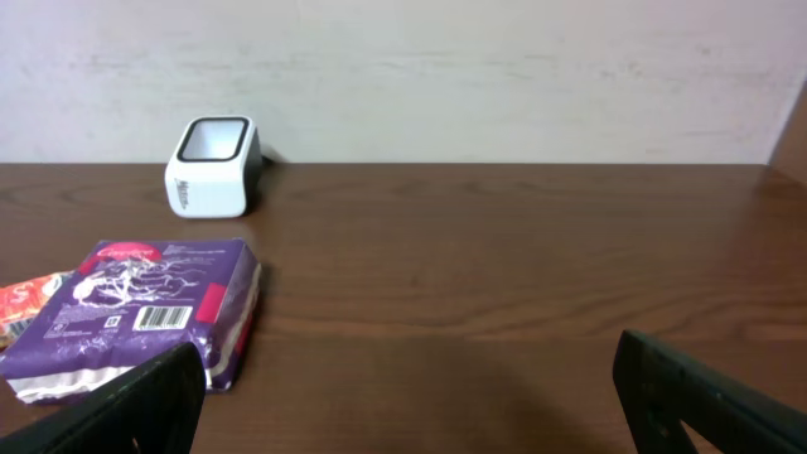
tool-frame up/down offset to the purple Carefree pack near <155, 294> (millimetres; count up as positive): -84
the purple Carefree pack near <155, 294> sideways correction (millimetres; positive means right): -165
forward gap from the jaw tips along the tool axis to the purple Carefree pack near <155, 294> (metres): 0.16
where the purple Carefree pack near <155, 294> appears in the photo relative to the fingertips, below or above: above
